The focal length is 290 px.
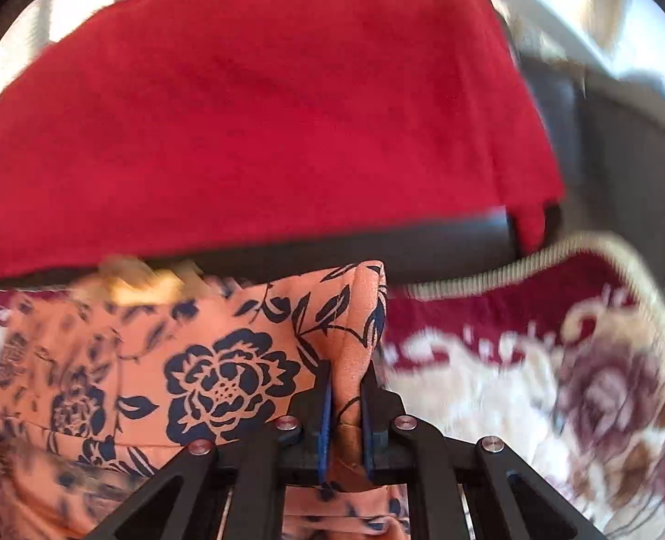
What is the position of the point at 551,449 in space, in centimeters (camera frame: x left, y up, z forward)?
(-20.1, -16.1, 16.1)

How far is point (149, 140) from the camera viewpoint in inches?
11.63

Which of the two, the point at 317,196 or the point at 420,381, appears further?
the point at 317,196

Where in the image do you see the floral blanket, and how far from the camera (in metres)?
(568, 405), 0.180 metres

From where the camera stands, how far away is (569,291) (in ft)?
0.767

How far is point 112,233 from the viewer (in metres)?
0.319

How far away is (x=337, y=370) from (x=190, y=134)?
337 mm

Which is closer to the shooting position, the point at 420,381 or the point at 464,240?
the point at 420,381

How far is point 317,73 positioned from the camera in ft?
0.925

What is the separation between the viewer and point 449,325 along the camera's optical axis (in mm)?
279

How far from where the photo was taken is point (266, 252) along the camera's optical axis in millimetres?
331

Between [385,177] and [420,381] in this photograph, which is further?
[385,177]

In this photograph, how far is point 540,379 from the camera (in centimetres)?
21.5

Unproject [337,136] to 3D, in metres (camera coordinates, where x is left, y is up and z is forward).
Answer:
(-0.005, 0.155, 0.302)

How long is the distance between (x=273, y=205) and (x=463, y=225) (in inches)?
9.12

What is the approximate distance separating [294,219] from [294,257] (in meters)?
0.045

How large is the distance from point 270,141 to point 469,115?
0.799ft

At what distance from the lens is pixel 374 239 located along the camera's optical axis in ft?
1.088
